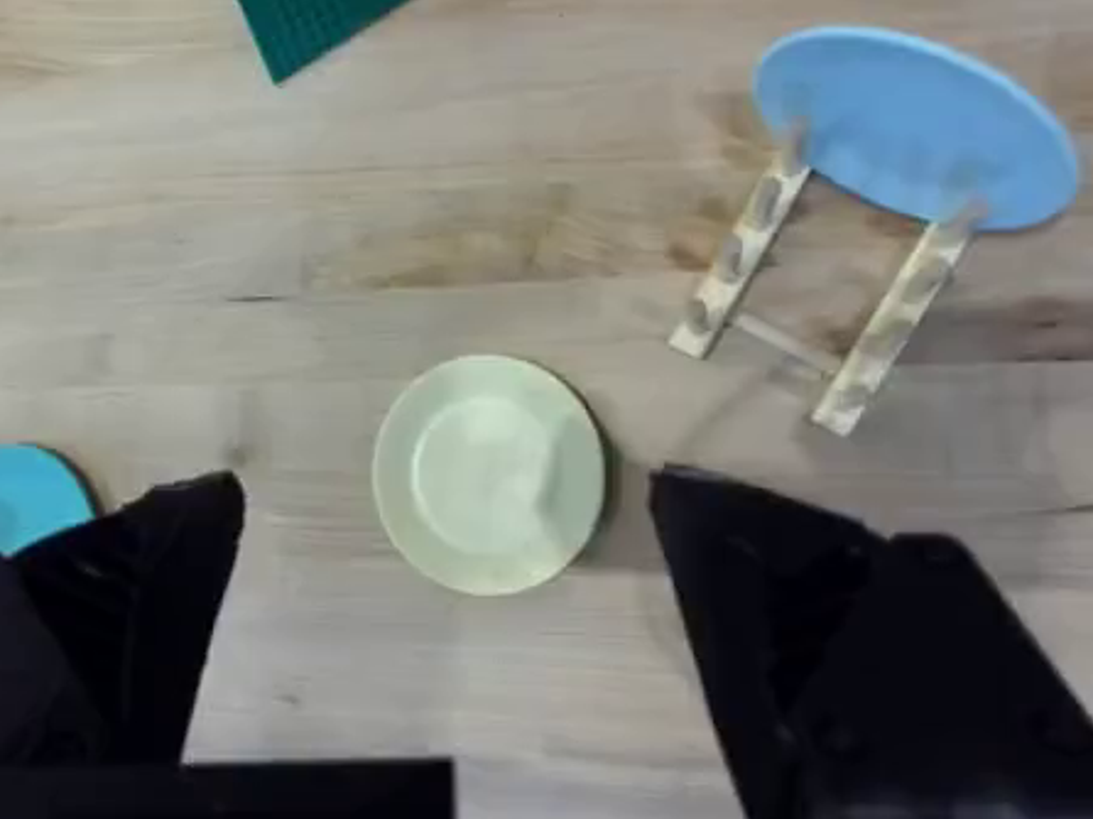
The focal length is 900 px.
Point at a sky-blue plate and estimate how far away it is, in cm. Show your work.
Location: (932, 136)
Edge pixels: (756, 74), (1079, 181)
Size in pixels = √((1079 − 756)² + (181 − 74)²) = 340 px
Actual size ≈ 11.1 cm
Depth = focal length × actual size / size in pixels = 900 × 11.1 / 340 = 29.4 cm
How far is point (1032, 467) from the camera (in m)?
0.36
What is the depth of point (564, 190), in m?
0.42
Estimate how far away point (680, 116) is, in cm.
40.8
